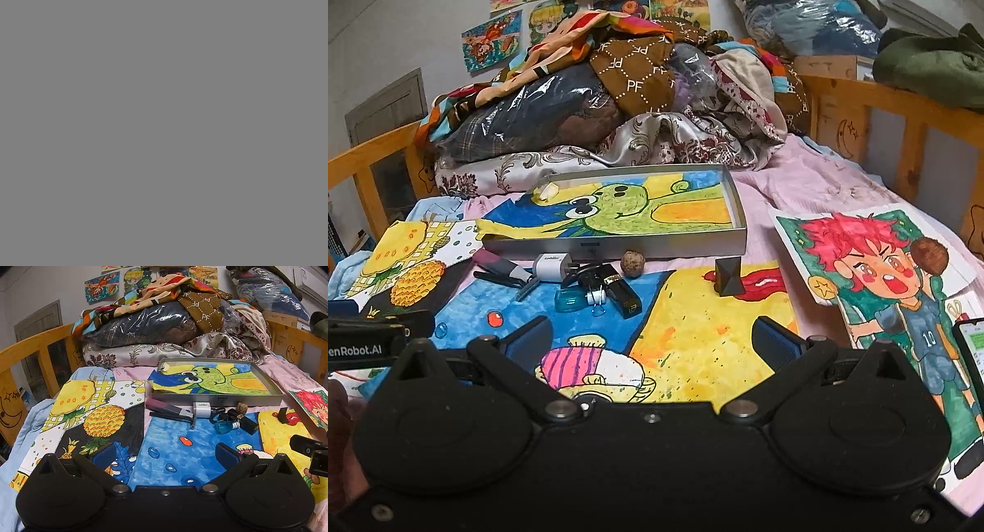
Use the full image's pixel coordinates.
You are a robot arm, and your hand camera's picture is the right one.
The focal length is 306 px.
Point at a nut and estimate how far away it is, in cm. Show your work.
Location: (633, 263)
Opposite edges: (630, 278), (634, 251)
Apparent span = sqrt((634 - 630)**2 + (278 - 251)**2) = 27 px
True span ~ 3.0 cm
Depth = focal length * true span / apparent span = 306 * 3.0 / 27 = 34.0 cm
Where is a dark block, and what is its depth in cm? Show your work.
Location: (728, 276)
Opposite edges: (714, 278), (740, 275)
Apparent span = sqrt((740 - 714)**2 + (278 - 275)**2) = 26 px
True span ~ 2.7 cm
Depth = focal length * true span / apparent span = 306 * 2.7 / 26 = 31.8 cm
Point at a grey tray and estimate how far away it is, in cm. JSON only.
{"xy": [615, 245], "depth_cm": 36.5}
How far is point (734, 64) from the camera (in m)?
0.563
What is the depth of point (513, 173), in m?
0.587
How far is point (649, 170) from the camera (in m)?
0.566
